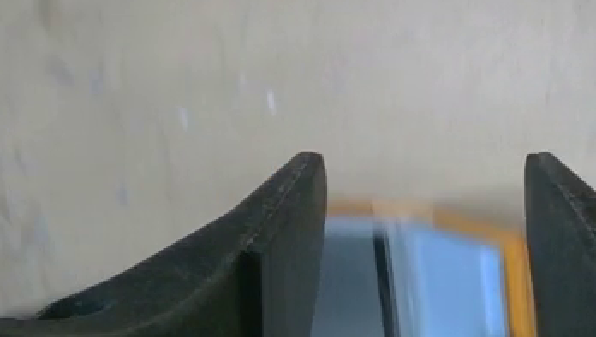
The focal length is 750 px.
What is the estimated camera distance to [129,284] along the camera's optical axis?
0.089 meters

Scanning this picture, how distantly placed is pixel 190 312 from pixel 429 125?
0.828 feet

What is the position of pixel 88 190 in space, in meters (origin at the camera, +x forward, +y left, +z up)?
(0.516, 0.132, -0.013)

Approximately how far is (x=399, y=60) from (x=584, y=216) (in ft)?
0.740

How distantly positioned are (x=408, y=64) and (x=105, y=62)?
0.227 metres

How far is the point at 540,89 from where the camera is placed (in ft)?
0.910

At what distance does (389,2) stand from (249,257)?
24.2 cm

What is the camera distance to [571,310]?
0.324 ft

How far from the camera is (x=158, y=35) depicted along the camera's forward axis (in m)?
0.435

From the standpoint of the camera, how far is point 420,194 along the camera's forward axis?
1.078 feet

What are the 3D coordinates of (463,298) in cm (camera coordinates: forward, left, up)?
(29.4, -6.6, -5.1)

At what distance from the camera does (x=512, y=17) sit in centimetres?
27.9

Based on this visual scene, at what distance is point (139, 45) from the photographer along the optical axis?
17.66 inches

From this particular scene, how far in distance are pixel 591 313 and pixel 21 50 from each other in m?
0.514

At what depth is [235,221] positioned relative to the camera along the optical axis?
4.34 inches

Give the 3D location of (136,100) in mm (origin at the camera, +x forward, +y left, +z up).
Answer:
(461, 93, 42)

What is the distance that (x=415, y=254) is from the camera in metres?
0.322
